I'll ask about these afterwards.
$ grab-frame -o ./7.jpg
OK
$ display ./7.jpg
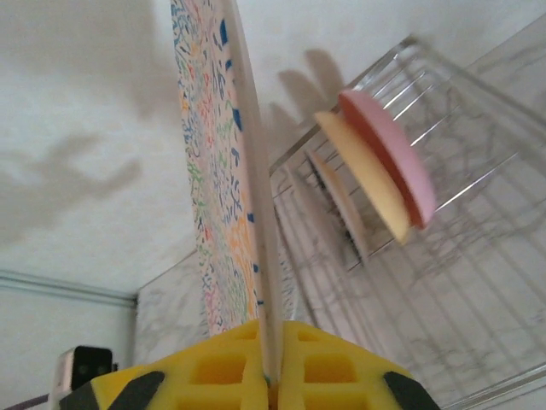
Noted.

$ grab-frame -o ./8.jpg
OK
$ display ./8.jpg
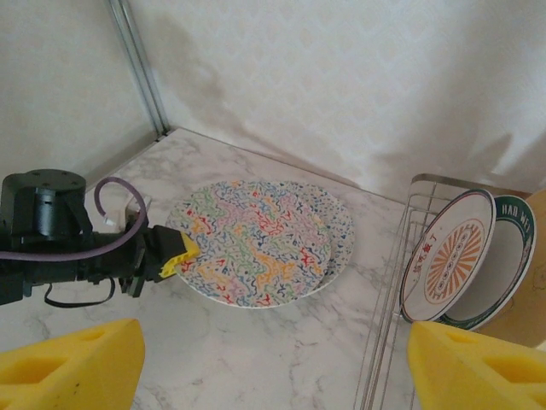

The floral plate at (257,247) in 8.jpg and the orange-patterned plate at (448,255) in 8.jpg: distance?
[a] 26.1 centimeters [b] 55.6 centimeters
[a]
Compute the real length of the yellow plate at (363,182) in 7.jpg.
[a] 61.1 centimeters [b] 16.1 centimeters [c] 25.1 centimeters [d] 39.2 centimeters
[b]
